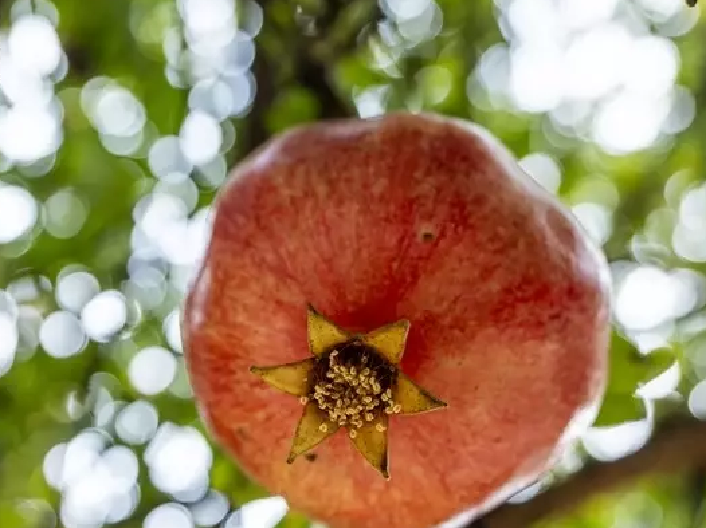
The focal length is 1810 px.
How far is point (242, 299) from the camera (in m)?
0.378
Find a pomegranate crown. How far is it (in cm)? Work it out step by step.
Pixel: (349, 386)
Edges: (251, 370), (442, 402)
Size in the image = √((442 − 251)² + (402 − 370)²) = 194 px
Physical size ≈ 3.9 cm
Distance = focal length × physical size / size in the image = 1810 × 3.9 / 194 = 36.4 cm
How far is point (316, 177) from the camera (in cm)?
37.6
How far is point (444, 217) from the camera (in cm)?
36.8
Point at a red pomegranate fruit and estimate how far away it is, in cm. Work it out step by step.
Pixel: (392, 324)
Edges: (240, 166), (541, 472)
Size in the image = √((541 − 240)² + (472 − 166)²) = 429 px
Physical size ≈ 8.8 cm
Distance = focal length × physical size / size in the image = 1810 × 8.8 / 429 = 37.1 cm
